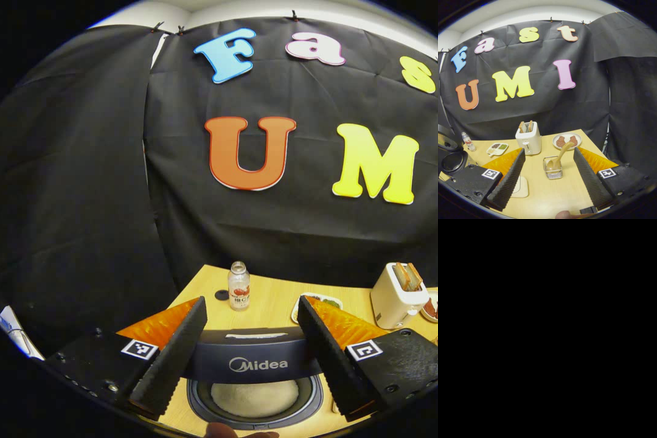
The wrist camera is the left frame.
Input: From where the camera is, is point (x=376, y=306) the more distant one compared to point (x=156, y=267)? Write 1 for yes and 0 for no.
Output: 0
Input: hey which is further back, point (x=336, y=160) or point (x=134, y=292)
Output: point (x=134, y=292)
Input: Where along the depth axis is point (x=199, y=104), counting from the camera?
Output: about 62.8cm
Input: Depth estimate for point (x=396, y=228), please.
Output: about 49.8cm
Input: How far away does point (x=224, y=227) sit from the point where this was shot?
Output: about 74.0cm
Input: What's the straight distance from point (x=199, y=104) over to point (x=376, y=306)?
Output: about 100.5cm
